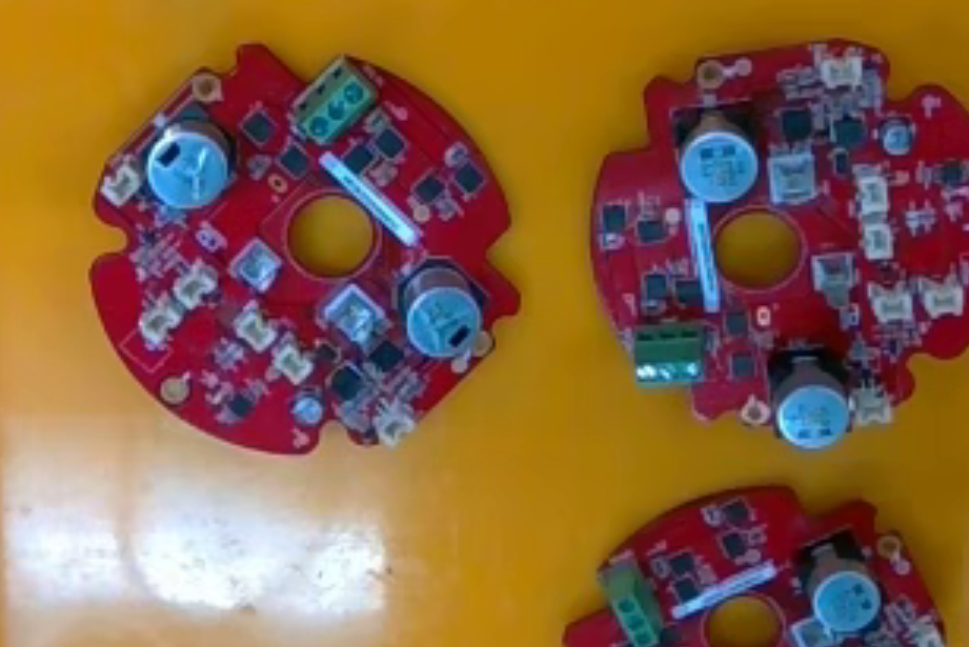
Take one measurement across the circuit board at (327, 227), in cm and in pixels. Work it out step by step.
Actual size ≈ 9.1 cm
Edge pixels: (158, 397), (444, 111)
Size in pixels = √((444 - 158)² + (397 - 111)²) = 404 px
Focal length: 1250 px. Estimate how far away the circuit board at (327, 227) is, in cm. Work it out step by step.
Depth = focal length × actual size / size in pixels = 1250 × 9.1 / 404 = 28.2 cm
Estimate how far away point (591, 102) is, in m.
0.273
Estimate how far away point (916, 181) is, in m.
0.266
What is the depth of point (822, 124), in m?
0.264
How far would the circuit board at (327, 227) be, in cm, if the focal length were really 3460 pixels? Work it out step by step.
Depth = focal length × actual size / size in pixels = 3460 × 9.1 / 404 = 77.9 cm
